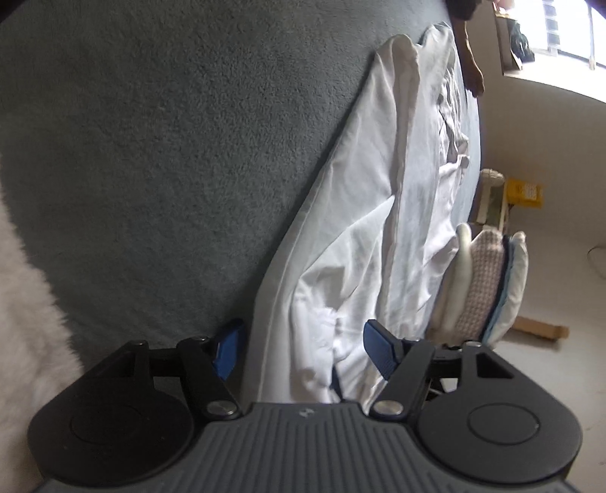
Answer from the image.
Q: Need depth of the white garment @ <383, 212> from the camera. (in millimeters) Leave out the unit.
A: 233
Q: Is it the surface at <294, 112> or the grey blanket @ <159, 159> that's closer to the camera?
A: grey blanket @ <159, 159>
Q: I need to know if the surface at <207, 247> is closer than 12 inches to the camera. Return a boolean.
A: true
